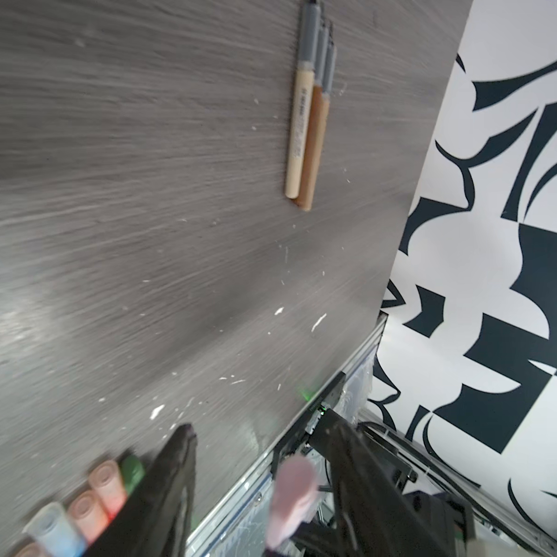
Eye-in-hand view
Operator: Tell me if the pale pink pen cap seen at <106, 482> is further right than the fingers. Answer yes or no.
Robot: no
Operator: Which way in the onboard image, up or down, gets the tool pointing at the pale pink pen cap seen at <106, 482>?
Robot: down
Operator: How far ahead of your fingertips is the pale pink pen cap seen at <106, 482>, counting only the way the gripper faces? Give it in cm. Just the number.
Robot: 5.0
